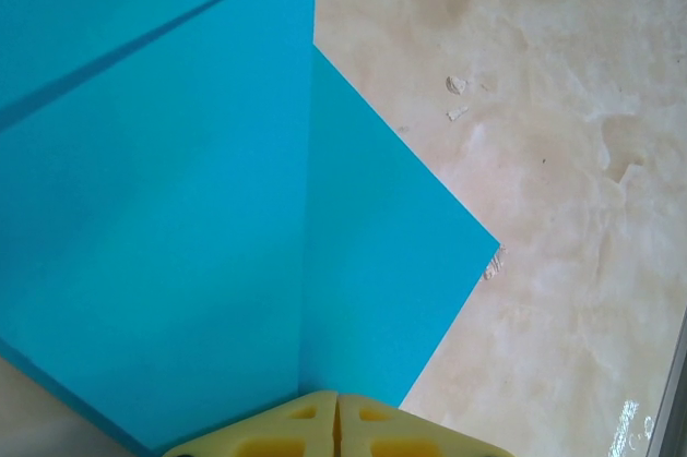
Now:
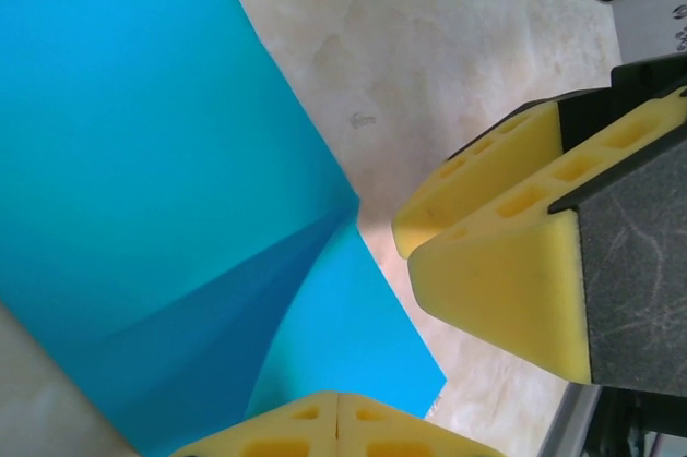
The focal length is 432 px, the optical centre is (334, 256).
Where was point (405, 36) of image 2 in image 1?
out of view
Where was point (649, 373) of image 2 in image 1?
out of view
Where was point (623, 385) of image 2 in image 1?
moved
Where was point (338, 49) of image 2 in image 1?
out of view
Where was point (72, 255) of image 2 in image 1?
out of view
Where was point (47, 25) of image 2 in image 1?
out of view
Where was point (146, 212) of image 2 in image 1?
out of view
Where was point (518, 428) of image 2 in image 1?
[641, 290]
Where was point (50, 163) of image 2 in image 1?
out of view
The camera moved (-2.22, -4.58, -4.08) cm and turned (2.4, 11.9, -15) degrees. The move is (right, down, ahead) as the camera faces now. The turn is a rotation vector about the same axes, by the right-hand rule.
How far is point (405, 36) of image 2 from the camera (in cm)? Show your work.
Match in image 1: out of view, so can't triangulate
Depth ≈ 18.3 cm
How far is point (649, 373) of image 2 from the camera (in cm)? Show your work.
Match in image 1: out of view, so can't triangulate
Depth ≈ 7.3 cm
